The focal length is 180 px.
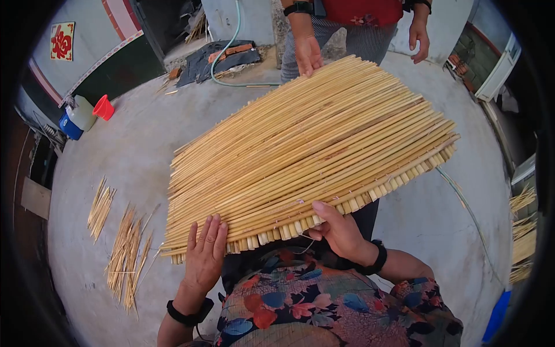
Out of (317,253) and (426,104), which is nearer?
(426,104)

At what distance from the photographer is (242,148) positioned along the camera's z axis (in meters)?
0.41

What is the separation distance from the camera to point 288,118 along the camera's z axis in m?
0.38

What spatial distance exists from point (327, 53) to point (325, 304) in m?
1.52

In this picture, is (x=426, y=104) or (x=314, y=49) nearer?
(x=426, y=104)

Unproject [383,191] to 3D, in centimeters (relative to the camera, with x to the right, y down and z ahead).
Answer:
(15.5, 2.8, 22.7)

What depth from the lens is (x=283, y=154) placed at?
338 mm

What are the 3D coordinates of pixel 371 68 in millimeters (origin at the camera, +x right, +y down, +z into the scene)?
(233, -257, 344)

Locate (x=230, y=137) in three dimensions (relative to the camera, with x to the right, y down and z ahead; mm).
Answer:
(-125, -92, 453)

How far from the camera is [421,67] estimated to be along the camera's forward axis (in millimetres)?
1176

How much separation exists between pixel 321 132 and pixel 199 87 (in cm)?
137.1

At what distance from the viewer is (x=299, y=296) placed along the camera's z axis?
0.700 feet

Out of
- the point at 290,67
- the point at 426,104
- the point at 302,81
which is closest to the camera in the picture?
the point at 426,104

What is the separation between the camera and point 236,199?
1.113ft

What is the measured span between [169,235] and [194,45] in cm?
190.4

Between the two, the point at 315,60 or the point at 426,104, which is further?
the point at 315,60

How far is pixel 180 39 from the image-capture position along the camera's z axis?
54.68 inches

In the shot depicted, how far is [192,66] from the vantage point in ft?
4.42

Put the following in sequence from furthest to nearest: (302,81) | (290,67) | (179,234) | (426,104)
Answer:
1. (290,67)
2. (302,81)
3. (179,234)
4. (426,104)

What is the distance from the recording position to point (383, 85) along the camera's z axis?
302 mm

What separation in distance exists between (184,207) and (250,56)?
53.79 inches

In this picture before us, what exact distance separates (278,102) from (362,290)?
44.1cm

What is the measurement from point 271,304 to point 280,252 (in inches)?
7.26
